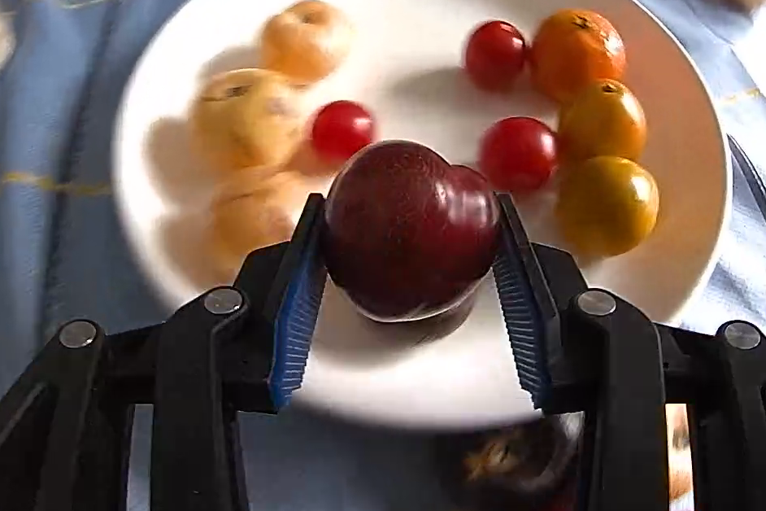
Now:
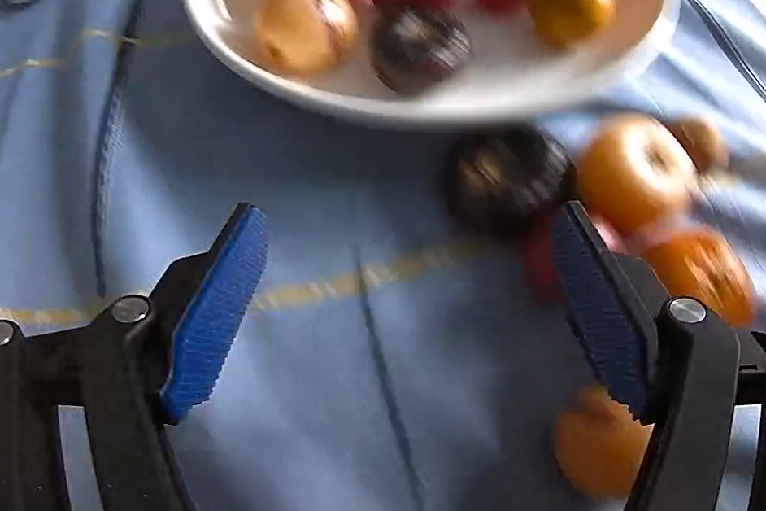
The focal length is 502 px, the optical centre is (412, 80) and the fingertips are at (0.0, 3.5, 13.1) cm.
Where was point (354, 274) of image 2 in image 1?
out of view
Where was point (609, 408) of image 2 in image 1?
out of view
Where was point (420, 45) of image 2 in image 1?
[413, 294]
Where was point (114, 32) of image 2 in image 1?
[46, 175]
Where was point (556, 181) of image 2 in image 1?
[565, 462]
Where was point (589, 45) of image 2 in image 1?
[628, 269]
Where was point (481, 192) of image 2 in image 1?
[481, 481]
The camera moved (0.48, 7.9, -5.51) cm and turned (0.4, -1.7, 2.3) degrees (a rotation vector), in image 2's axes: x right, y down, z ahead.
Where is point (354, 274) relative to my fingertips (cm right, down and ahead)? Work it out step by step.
Same point in image 1: out of view, so can't triangulate
Depth by eye ~ 16.1 cm
Right of the camera ~ -2.0 cm
Down from the camera ~ 6.6 cm
From the fingertips = (right, down, depth) - fingertips = (-2.0, 6.6, 16.1) - (0.0, 3.5, 13.1) = (-2.0, 3.1, 3.0) cm
If I closed now, would that point be between the fingertips? no
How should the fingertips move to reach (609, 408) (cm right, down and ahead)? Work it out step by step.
Same point in image 1: out of view, so can't triangulate
Depth by eye ~ 10.5 cm
Right of the camera ~ 5.3 cm
Down from the camera ~ 8.7 cm
From the fingertips = (right, down, depth) - fingertips = (5.3, 8.7, 10.5) - (0.0, 3.5, 13.1) = (5.3, 5.2, -2.6) cm
If I closed now, would that point be between the fingertips? no
